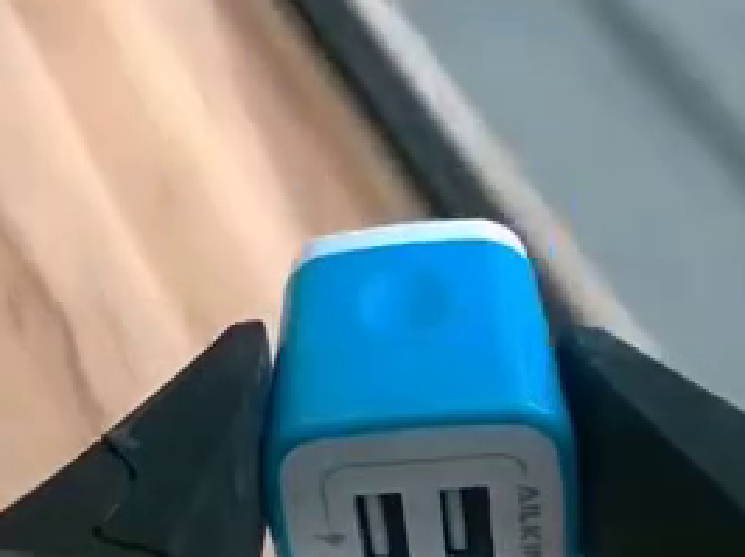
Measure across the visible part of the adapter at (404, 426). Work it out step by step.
Actual size ≈ 2.9 cm
Edges: (270, 426), (569, 426)
Size in pixels = 569 - 270 = 299 px
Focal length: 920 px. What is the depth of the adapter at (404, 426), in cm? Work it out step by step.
Distance from the camera = focal length * actual size / size in pixels = 920 * 2.9 / 299 = 8.9 cm
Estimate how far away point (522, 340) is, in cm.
9.5
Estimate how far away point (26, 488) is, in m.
0.25
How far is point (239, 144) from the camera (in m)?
0.33
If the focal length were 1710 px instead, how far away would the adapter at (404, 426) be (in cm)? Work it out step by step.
Distance from the camera = focal length * actual size / size in pixels = 1710 * 2.9 / 299 = 16.6 cm
